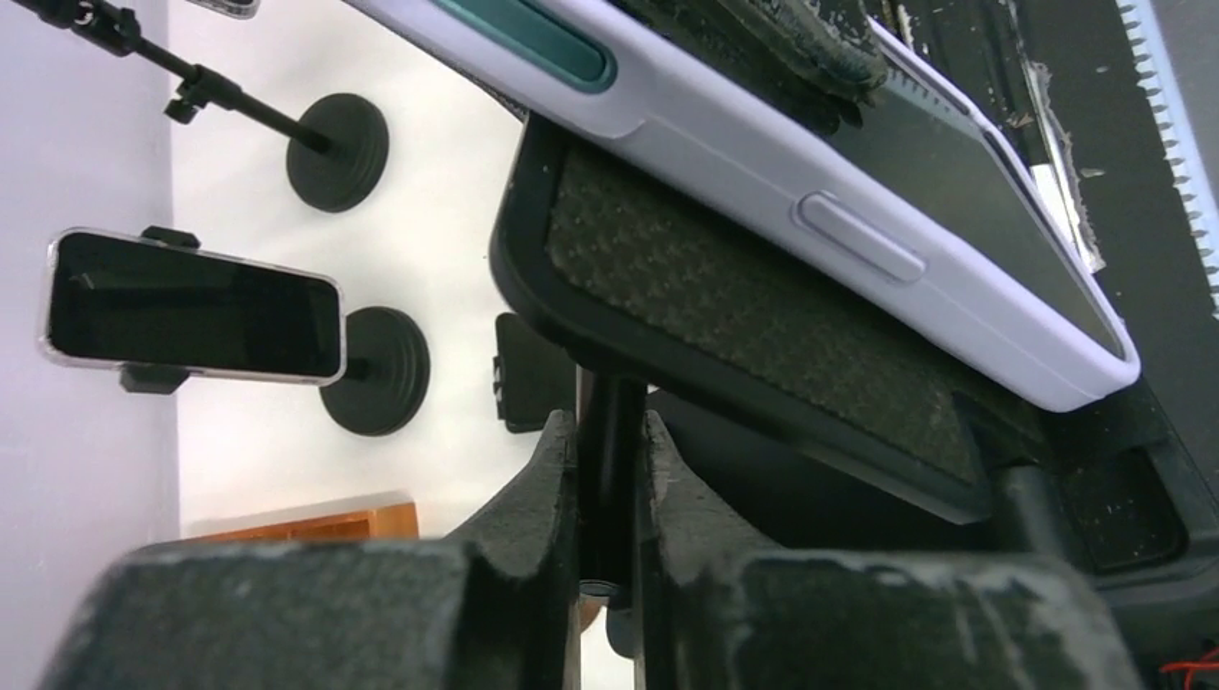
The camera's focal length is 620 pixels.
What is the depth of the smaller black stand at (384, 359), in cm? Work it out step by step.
True span ≈ 10.8 cm
Edge pixels: (357, 433), (402, 314)
Span in pixels = √((402 − 357)² + (433 − 314)²) = 127 px
Depth = focal length × true span ÷ span in pixels = 620 × 10.8 ÷ 127 = 52.7 cm
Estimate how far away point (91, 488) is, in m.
0.562
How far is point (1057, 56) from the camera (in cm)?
37.6
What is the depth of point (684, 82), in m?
0.069
